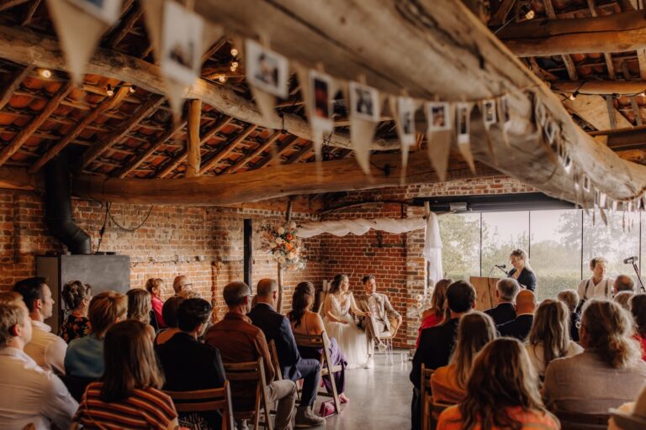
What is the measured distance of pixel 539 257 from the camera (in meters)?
9.94

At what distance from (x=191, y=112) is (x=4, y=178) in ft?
8.10

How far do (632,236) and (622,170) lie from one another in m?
4.81

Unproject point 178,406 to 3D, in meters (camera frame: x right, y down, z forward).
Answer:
(-0.86, 1.15, 3.30)

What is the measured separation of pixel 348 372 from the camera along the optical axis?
8.36 m

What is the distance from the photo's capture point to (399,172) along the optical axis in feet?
18.1

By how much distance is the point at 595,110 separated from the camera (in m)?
7.58

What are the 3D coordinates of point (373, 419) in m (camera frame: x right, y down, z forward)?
(0.55, 2.25, 6.05)

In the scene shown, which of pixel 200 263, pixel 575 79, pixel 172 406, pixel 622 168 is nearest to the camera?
pixel 172 406

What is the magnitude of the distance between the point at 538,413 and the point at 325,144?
6.78 meters

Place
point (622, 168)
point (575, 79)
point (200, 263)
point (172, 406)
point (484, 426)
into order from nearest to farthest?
point (484, 426)
point (172, 406)
point (622, 168)
point (575, 79)
point (200, 263)

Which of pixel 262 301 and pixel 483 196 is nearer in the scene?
pixel 262 301

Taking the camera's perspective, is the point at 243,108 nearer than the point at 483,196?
Yes

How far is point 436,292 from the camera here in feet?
16.3

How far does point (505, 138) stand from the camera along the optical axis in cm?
254

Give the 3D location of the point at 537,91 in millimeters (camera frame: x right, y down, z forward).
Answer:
(1125, -652, 2891)

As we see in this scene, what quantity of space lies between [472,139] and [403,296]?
27.8 feet

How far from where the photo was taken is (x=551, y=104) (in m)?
3.26

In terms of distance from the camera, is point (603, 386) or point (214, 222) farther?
point (214, 222)

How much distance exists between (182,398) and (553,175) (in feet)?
9.56

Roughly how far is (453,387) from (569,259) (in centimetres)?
754

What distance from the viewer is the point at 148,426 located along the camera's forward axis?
2.56m

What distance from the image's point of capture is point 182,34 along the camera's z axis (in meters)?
1.14
